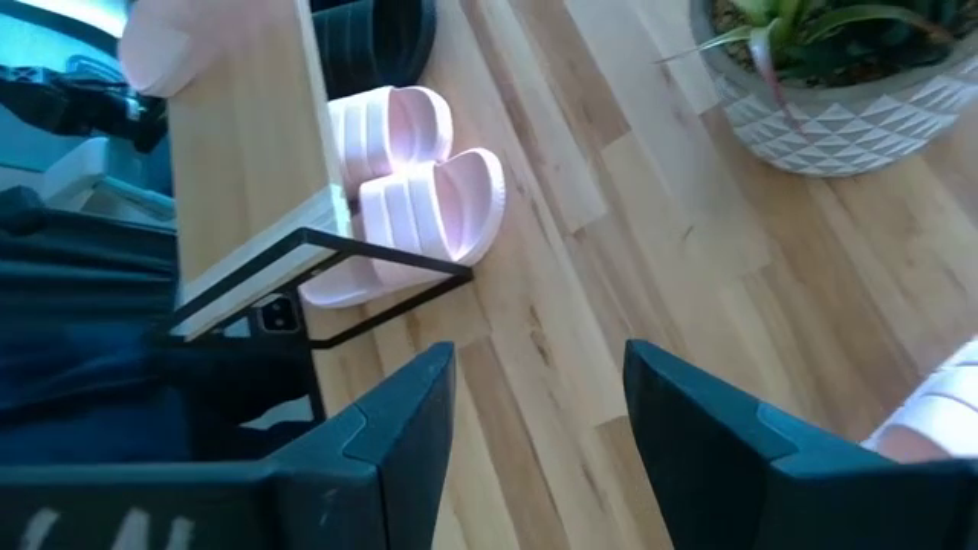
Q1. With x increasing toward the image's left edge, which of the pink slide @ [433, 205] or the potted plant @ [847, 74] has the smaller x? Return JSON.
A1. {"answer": "the potted plant"}

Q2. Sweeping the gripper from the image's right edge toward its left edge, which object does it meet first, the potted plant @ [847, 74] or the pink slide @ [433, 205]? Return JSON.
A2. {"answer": "the potted plant"}

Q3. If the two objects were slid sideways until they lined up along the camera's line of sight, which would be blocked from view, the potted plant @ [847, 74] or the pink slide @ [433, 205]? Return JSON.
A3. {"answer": "the pink slide"}

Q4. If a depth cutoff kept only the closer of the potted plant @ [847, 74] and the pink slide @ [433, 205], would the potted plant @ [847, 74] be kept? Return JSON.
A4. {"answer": "yes"}

